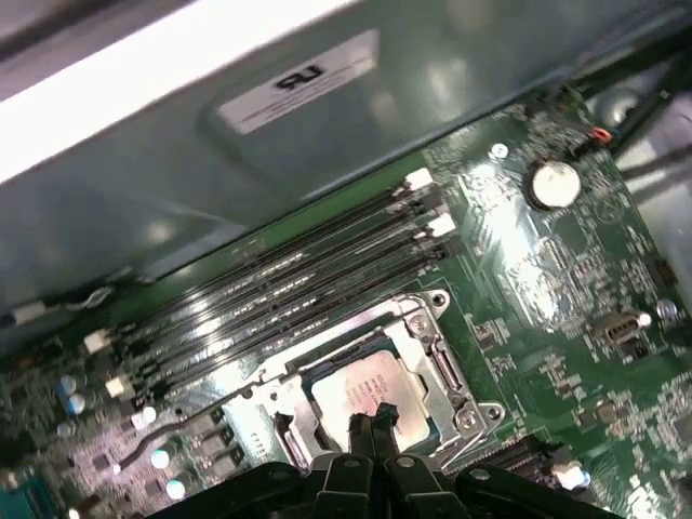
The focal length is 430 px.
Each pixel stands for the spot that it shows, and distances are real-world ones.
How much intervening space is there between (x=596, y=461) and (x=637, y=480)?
0.020m

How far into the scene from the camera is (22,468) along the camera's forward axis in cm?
19.4

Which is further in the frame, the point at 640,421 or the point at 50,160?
the point at 640,421

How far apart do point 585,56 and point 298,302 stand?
0.155m

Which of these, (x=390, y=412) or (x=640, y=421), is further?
(x=640, y=421)

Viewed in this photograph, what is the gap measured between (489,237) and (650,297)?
0.077 metres

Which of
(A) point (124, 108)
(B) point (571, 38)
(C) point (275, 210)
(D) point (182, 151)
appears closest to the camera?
(A) point (124, 108)

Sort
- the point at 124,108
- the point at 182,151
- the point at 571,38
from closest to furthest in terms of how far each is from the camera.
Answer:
the point at 124,108
the point at 182,151
the point at 571,38

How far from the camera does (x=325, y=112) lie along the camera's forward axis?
10.0 centimetres

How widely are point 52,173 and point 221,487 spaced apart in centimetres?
7.2

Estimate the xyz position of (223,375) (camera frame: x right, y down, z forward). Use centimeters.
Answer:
(-5.5, 5.0, 19.2)

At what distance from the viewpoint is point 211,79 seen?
0.064m

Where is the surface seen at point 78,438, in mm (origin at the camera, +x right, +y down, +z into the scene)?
(-123, 80, 195)

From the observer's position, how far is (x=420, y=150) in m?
0.190

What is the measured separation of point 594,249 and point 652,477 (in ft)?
0.345

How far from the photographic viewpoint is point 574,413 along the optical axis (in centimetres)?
18.9

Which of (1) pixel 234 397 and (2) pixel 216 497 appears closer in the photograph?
(2) pixel 216 497

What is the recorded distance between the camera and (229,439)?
191 mm

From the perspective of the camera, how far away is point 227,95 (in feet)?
0.232

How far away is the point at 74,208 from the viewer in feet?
0.288

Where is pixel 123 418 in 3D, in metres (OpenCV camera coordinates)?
(-0.101, 0.070, 0.194)

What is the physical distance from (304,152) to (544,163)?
115 mm

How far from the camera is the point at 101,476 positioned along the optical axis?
0.195 m
